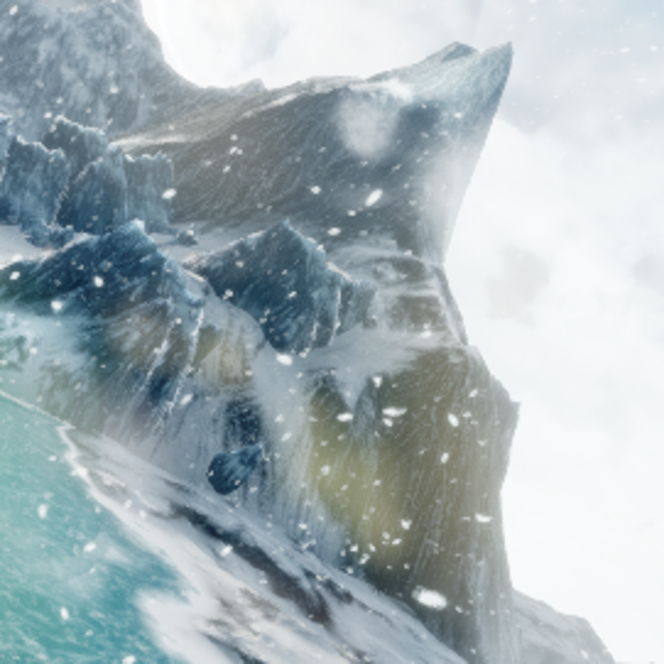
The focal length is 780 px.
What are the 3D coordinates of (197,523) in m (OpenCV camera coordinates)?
(-3.23, 4.55, 17.93)

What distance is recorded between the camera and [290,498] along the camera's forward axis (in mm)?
25925

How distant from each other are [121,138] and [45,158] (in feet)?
42.4

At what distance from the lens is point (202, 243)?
41801 millimetres

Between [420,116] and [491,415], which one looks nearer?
[491,415]

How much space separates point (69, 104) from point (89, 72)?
5.46 metres

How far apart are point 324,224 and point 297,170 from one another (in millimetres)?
4524

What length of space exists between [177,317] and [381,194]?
85.8ft

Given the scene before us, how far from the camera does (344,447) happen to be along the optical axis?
96.3ft

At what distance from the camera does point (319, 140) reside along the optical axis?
51.1 meters

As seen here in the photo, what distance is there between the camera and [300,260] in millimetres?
33234

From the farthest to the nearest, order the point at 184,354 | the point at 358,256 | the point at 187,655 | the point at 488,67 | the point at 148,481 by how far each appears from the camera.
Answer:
the point at 488,67
the point at 358,256
the point at 184,354
the point at 148,481
the point at 187,655

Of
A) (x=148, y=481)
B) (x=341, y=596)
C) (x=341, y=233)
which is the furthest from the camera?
(x=341, y=233)

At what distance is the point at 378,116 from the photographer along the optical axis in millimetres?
54932

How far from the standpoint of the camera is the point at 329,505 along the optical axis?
27586 millimetres

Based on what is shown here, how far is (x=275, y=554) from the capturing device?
19.0 m

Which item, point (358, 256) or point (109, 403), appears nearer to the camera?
point (109, 403)

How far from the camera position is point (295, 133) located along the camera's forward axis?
166 ft

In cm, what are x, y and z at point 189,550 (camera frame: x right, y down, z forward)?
(-308, 470, 1614)

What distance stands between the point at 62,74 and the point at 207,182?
39994mm

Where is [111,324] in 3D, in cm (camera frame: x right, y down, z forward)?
(-688, -17, 2395)

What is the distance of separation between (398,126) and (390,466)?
102 ft

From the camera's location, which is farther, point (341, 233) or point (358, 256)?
point (341, 233)
